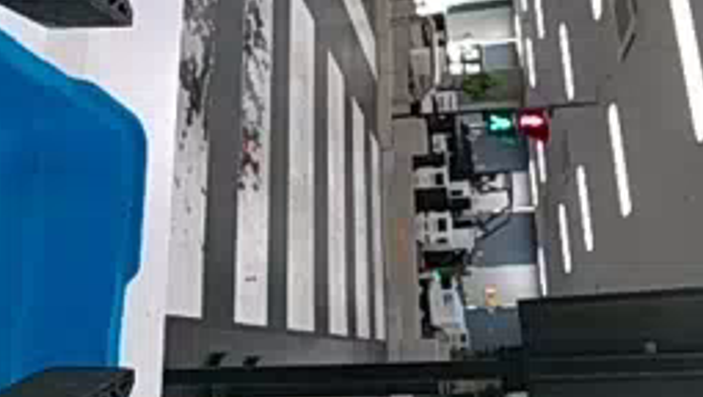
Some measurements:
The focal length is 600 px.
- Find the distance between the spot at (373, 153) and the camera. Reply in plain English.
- The camera is separated from the spot at (373, 153) by 21.1 ft.
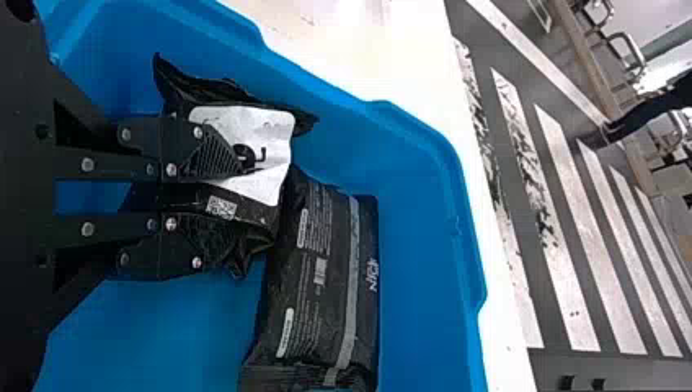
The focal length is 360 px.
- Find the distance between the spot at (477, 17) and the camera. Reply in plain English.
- The camera is separated from the spot at (477, 17) by 10.8 ft.
